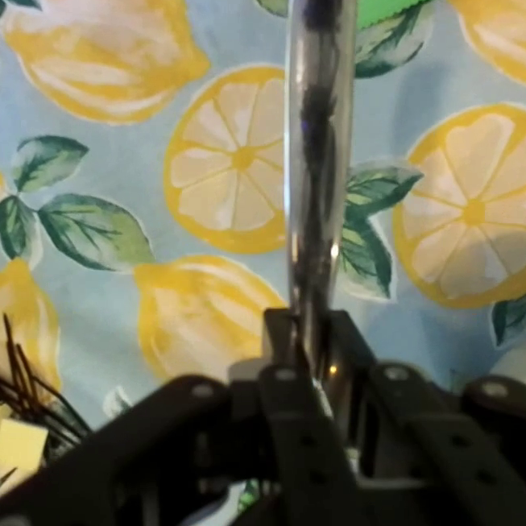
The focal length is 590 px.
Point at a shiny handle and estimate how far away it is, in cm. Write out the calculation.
Position in the image: (320, 44)
Opposite edges: (287, 182), (345, 184)
Size in pixels = √((345 − 287)² + (184 − 182)²) = 58 px
Actual size ≈ 1.5 cm
Distance from the camera = focal length × actual size ÷ size in pixels = 590 × 1.5 ÷ 58 = 15.3 cm
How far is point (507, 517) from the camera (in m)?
0.078
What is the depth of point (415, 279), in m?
0.251
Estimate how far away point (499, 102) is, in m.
0.226
